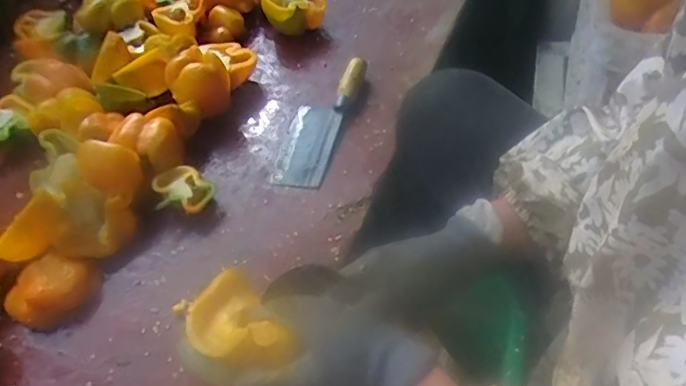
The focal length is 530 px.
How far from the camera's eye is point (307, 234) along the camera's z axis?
1.947ft

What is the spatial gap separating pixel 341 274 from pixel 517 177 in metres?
0.172

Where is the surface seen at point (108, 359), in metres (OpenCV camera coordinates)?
(-0.224, 0.159, 0.507)

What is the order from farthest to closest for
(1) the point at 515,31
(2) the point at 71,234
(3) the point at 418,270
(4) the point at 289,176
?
(1) the point at 515,31 > (4) the point at 289,176 > (2) the point at 71,234 > (3) the point at 418,270

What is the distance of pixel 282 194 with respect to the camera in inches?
25.09

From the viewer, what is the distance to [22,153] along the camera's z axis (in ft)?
2.285

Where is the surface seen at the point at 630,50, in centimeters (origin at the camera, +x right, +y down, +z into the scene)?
(29.6, -14.7, 54.6)

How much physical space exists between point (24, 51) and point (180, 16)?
22.6cm

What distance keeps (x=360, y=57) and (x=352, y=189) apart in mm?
237

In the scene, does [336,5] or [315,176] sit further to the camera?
[336,5]

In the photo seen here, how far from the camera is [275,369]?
0.344 meters

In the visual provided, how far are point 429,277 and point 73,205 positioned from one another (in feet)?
1.283

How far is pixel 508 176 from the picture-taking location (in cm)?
46.2

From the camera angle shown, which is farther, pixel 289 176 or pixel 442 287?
pixel 289 176

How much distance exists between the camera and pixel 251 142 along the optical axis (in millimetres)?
713

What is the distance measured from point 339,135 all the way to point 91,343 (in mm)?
364

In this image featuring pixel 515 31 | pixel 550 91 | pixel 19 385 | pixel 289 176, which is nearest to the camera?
pixel 19 385

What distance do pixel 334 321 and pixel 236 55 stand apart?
0.496 m

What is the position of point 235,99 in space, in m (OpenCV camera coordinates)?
(-0.153, -0.133, 0.757)

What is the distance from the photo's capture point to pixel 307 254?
0.573 metres

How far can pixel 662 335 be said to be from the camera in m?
0.230

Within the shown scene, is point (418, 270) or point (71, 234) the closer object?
point (418, 270)

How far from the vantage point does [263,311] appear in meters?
0.375
